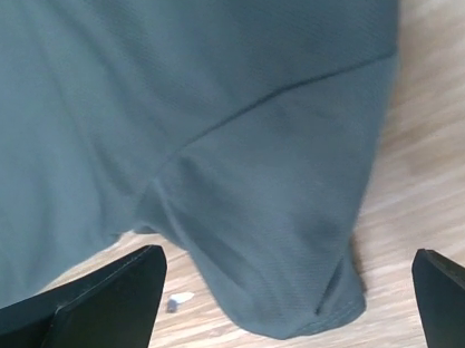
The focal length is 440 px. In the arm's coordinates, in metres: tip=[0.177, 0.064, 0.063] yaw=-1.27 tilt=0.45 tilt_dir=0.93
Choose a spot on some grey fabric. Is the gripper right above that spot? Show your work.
Grey fabric: pixel (186, 89)
Where the gripper would land: (316, 197)
Error right in the image ≈ -0.057 m
Error up in the image ≈ 0.041 m
Image right, in the arm's axes = (cos(yaw), sin(yaw)) = (cos(-1.27), sin(-1.27)) = (0.296, -0.955)
Image up, in the arm's axes = (-sin(yaw), cos(yaw)) = (0.955, 0.296)
Move = error right × image right + error up × image up = -0.057 × (0.296, -0.955) + 0.041 × (0.955, 0.296) = (0.022, 0.067) m
Goal = tip + move = (0.177, 0.064) + (0.022, 0.067) = (0.199, 0.131) m
Distance to move = √(0.022² + 0.067²) = 0.071 m
Lined up (within 0.02 m)? 0.071 ≥ 0.02, so no
